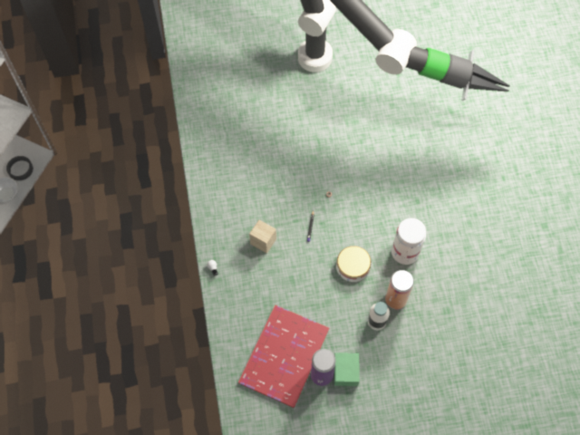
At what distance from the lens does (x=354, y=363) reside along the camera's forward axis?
198.7cm

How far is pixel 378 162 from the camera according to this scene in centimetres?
225.2

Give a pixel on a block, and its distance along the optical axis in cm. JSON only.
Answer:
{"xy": [263, 236], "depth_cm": 209.2}

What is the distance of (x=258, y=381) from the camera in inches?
78.62

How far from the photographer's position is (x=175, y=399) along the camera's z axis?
2890 mm

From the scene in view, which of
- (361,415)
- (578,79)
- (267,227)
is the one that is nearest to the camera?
(361,415)

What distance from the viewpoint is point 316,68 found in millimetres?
2351

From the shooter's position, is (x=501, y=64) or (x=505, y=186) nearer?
(x=505, y=186)

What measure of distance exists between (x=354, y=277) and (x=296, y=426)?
380 millimetres

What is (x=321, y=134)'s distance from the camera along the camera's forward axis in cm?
228.8

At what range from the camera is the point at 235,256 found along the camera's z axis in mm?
2141

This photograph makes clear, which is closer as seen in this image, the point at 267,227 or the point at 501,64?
the point at 267,227

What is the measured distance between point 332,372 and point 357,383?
92 millimetres

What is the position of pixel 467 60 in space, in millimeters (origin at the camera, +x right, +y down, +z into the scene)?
(422, -375, 2043)

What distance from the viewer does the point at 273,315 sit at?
2064 millimetres

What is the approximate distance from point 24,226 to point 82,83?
2.097 ft

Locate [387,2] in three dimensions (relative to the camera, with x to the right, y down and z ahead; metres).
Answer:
(0.281, -0.620, 2.471)

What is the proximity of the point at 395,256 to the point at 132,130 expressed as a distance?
1.554m
